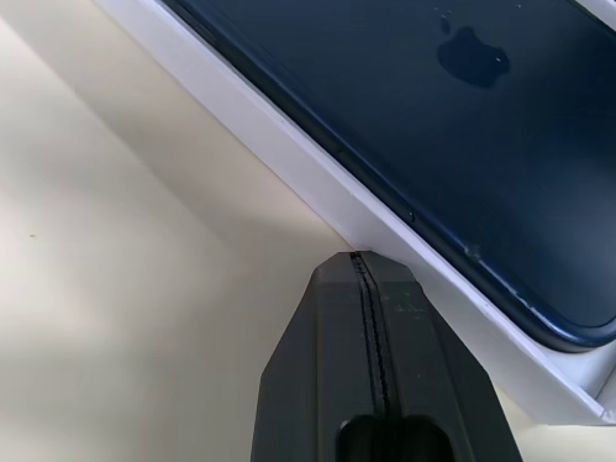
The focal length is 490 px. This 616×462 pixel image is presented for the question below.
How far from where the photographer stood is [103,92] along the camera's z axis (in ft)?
0.38

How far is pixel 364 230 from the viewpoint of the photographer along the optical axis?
9.2 cm

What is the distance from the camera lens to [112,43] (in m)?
0.12

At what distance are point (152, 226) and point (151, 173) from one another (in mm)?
13

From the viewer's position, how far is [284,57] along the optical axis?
95mm

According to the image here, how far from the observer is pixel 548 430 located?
0.09 meters

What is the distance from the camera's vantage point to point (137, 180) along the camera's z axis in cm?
10.7

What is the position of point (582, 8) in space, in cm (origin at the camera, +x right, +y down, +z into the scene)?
(7.0, -5.7, 12.2)

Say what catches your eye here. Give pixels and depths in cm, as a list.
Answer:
- white box (288, 148): 9.4 cm

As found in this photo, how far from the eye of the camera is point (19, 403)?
86 millimetres

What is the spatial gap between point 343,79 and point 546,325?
58 millimetres

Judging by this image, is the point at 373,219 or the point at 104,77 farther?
the point at 104,77

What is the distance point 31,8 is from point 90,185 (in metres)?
0.05

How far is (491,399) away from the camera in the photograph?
60 mm

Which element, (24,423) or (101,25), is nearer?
(24,423)

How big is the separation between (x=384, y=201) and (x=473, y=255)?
0.71 inches

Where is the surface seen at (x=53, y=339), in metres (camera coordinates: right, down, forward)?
(-0.048, 0.020, 0.091)
